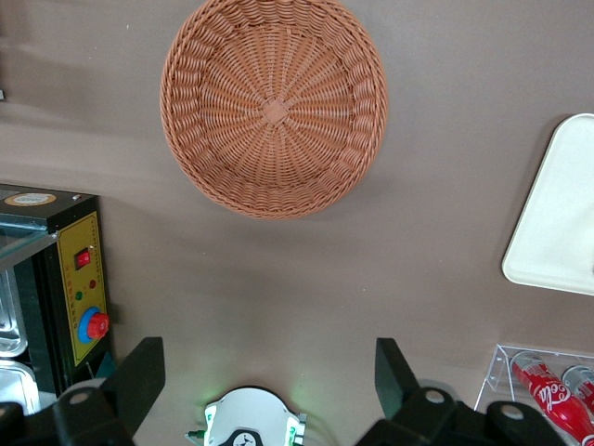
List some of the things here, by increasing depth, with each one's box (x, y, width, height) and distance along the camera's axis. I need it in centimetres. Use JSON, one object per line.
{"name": "round wicker basket", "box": [161, 0, 226, 219], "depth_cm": 50.1}
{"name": "black and yellow machine", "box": [0, 184, 113, 229], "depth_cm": 50.9}
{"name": "red coca-cola bottle", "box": [511, 351, 83, 95], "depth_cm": 52.4}
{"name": "white rectangular tray", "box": [502, 113, 92, 182], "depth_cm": 56.1}
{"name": "clear plastic container", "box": [474, 345, 120, 101], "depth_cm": 65.6}

